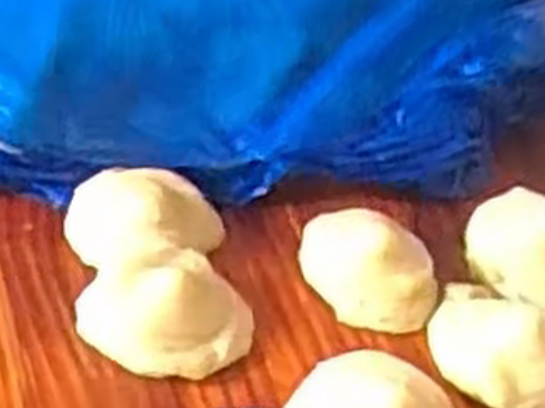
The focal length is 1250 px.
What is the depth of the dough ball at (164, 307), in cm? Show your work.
Endpoints: (74, 317), (254, 317)
True span ~ 9.8 cm
Span in the image = 254 - 74 = 180 px
Distance from the camera = focal length * true span / span in the image = 1250 * 9.8 / 180 = 68.1 cm
